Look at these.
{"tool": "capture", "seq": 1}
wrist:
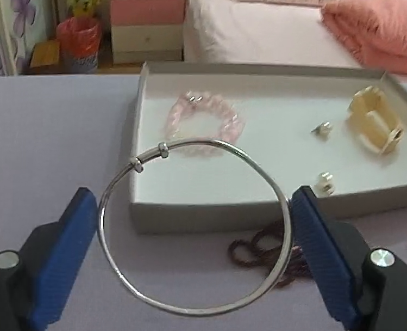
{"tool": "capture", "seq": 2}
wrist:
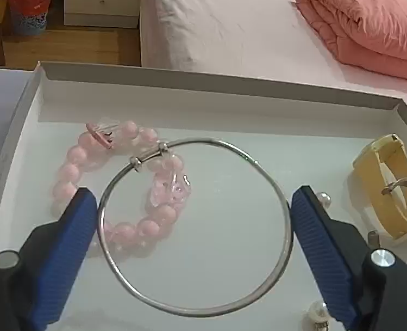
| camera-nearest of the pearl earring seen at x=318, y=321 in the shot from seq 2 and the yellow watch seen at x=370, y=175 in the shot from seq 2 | pearl earring |
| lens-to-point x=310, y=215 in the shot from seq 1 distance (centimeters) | 9.7 |
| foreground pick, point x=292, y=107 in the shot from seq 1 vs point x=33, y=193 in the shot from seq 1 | point x=33, y=193 in the shot from seq 1 |
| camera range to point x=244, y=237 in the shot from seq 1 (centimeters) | 24.2 |
